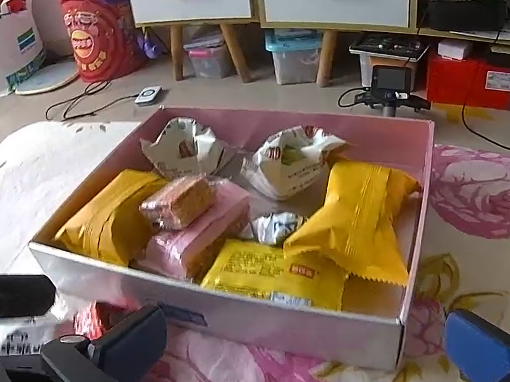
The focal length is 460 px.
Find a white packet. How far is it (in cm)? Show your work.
Position in the image: (292, 160)
Edges: (272, 135), (313, 181)
Size in the image = sqrt((313 - 272)**2 + (181 - 135)**2) = 62 px
True size ~ 4.4 cm
Distance = focal length * true size / size in the image = 460 * 4.4 / 62 = 32.6 cm
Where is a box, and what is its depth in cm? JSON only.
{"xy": [363, 333], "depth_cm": 22.0}
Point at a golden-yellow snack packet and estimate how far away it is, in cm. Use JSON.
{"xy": [350, 230], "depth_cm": 26.7}
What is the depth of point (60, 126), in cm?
49.8
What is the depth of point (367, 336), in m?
0.220
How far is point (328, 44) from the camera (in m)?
1.148
